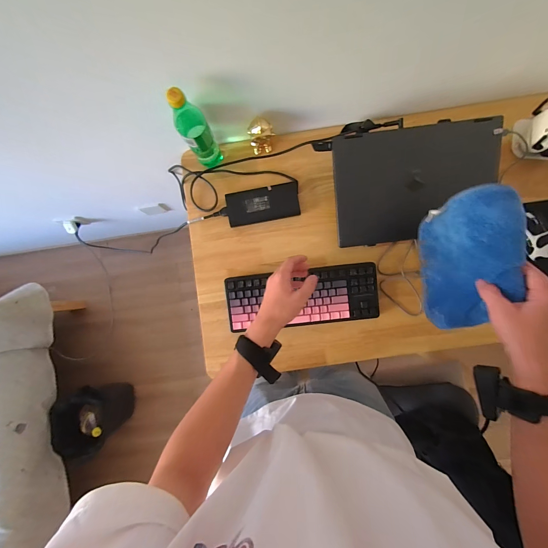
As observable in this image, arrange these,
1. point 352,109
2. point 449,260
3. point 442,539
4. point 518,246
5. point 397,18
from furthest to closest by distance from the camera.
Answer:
point 352,109
point 397,18
point 449,260
point 518,246
point 442,539

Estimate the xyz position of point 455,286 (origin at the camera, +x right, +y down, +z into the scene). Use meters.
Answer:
(0.296, 0.020, 0.433)

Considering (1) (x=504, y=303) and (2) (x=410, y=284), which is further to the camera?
(2) (x=410, y=284)

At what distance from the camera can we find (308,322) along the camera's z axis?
25.35 inches

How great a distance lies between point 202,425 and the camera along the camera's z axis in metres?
0.354

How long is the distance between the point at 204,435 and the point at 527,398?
1.352 feet

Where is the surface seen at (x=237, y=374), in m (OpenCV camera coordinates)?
(-0.053, 0.146, 0.389)

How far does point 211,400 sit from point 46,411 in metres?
1.118

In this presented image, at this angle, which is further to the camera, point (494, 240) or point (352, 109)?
point (352, 109)

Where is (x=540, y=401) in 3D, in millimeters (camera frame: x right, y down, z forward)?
(323, 155, 323)

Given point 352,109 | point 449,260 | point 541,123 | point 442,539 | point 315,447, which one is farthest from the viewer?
point 352,109

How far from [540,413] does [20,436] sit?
4.567ft

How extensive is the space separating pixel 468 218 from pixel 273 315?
1.101 feet

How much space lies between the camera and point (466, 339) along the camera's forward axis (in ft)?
2.036

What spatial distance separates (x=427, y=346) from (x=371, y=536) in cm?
52.5

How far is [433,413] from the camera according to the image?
75.5 cm

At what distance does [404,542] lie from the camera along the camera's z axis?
21.0cm

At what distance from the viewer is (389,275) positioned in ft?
2.131

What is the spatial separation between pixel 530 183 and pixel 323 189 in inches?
19.64

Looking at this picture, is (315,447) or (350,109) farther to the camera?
(350,109)

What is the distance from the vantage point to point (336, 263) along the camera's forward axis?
0.676 m

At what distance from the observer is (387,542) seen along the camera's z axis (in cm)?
20.9

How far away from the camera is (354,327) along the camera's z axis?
2.154 ft
